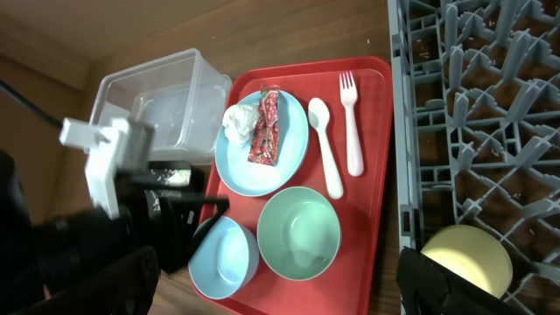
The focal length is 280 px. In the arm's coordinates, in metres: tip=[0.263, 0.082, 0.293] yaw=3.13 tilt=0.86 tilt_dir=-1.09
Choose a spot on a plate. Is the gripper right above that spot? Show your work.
Plate: at (254, 179)
Where the gripper would land: (394, 250)
Gap right in the image ≈ -0.211 m
Gap up in the image ≈ 0.110 m
Image right, in the arm's axes = (cos(yaw), sin(yaw)) = (cos(3.13), sin(3.13)) = (-1.000, 0.012)
Image up, in the arm's axes = (-sin(yaw), cos(yaw)) = (-0.012, -1.000)
Move = gap right × image right + gap up × image up = -0.211 × (-1.000, 0.012) + 0.110 × (-0.012, -1.000) = (0.210, -0.113) m
New position = tip + move = (0.263, 0.082) + (0.210, -0.113) = (0.473, -0.031) m
Distance to move = √(0.210² + (-0.113)²) = 0.238 m
Lined up (within 0.02 m)? 0.238 ≥ 0.02, so no
